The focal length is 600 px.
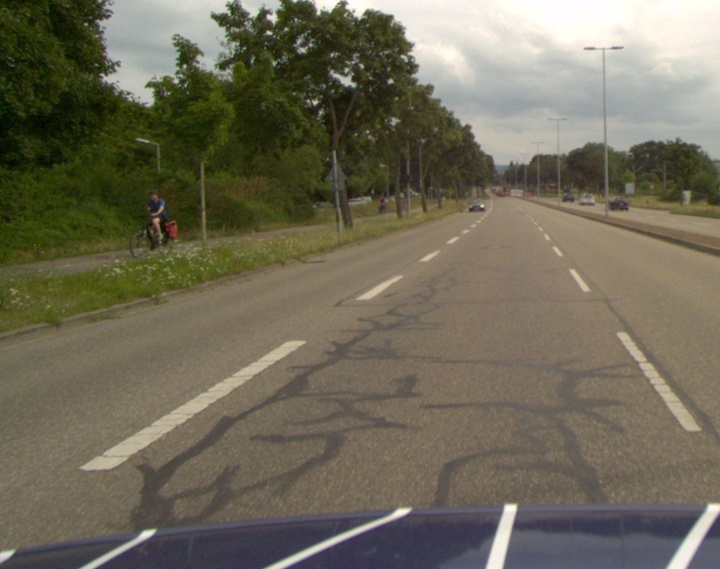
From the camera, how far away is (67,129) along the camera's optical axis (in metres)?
20.0

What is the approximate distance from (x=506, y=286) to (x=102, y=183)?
17.0 metres

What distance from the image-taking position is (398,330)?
26.8 feet

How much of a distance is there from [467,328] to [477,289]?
3.45 m

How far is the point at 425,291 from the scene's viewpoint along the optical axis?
11.4 metres

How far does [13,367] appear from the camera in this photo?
27.0 ft

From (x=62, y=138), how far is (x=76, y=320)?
11519 mm

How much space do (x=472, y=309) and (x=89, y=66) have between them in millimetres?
16478

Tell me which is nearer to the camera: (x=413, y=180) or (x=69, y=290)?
(x=69, y=290)

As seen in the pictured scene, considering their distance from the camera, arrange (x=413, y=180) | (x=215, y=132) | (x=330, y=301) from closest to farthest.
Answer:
(x=330, y=301) → (x=215, y=132) → (x=413, y=180)

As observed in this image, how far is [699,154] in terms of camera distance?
59.3m

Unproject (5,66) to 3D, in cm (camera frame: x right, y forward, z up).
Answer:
(-790, 1602, 519)

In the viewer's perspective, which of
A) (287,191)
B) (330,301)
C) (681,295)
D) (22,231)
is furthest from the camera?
(287,191)

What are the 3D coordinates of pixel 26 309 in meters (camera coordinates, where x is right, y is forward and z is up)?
(-4.75, 10.78, -0.27)

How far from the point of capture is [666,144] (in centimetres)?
6105

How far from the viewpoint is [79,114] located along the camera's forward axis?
19775 mm

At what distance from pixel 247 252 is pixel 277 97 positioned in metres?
7.39

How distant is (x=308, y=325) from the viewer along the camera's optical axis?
9.07 meters

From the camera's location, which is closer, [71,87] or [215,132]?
[215,132]

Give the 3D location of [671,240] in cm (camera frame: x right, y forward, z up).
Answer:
(969, 1708, 125)

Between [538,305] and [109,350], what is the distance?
5.78 metres

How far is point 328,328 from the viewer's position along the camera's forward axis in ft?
28.5
